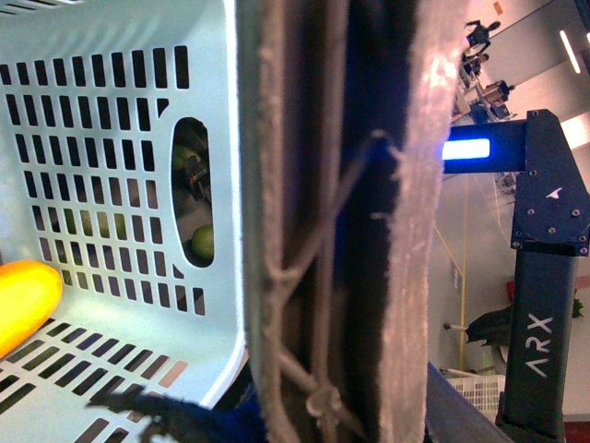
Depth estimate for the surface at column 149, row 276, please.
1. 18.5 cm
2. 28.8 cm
2
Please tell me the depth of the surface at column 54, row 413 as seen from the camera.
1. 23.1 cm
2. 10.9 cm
1
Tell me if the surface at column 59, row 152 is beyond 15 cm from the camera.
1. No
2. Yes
2
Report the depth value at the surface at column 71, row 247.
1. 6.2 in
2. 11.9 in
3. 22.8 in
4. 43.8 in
2
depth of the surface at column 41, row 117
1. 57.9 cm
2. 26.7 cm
2
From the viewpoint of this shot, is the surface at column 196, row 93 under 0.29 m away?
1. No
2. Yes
2
